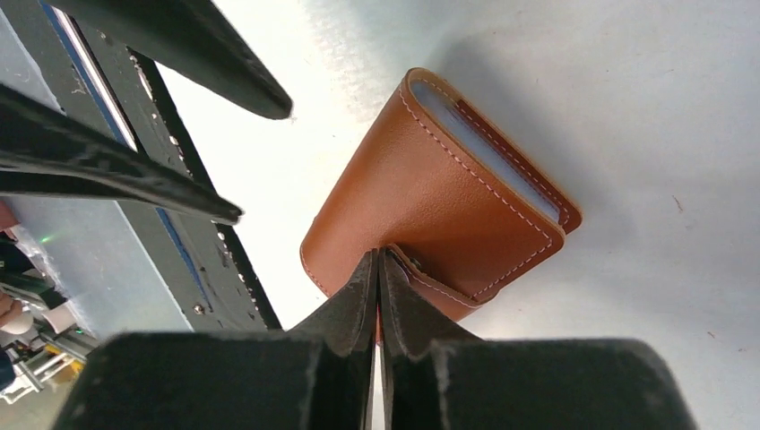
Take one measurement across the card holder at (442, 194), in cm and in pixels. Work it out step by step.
True size ≈ 7.0 cm
Opposite edges: (352, 157), (498, 291)
Size in pixels = √((498 − 352)² + (291 − 157)²) = 198 px
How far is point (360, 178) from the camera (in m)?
0.141
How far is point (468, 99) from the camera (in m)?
0.130
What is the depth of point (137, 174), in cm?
8.3
